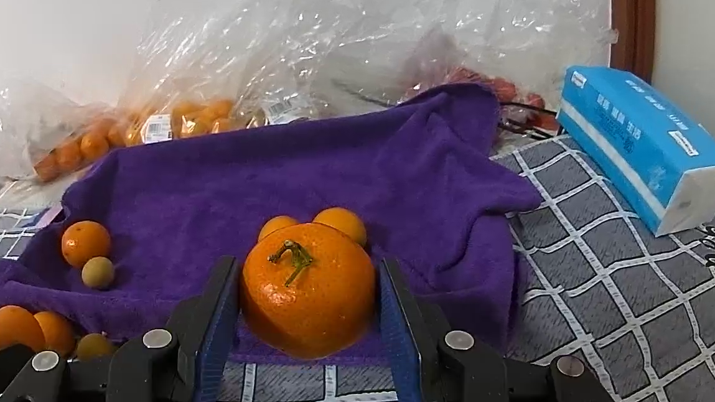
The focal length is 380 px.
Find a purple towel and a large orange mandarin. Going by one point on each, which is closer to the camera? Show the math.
Purple towel: at (413, 168), depth ~ 27.6 cm
Large orange mandarin: at (306, 294), depth ~ 9.7 cm
Depths: 9.7 < 27.6
Answer: large orange mandarin
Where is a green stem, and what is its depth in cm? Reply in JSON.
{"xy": [299, 255], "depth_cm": 10.3}
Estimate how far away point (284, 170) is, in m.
0.34
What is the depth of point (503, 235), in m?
0.18
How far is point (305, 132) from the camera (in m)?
0.34
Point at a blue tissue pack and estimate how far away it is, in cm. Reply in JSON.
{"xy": [624, 106], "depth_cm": 20.1}
